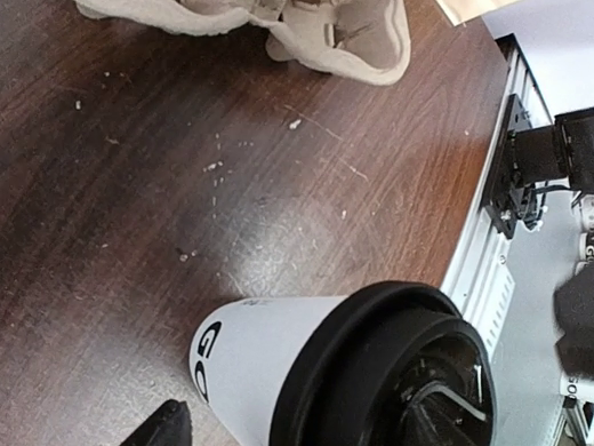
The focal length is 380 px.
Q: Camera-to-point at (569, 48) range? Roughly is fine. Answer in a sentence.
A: I'd estimate 0.44m.
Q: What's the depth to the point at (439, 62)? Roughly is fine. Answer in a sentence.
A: That's 0.34m.
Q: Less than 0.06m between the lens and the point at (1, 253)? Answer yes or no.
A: No
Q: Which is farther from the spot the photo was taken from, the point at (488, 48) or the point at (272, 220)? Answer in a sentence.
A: The point at (488, 48) is further away.
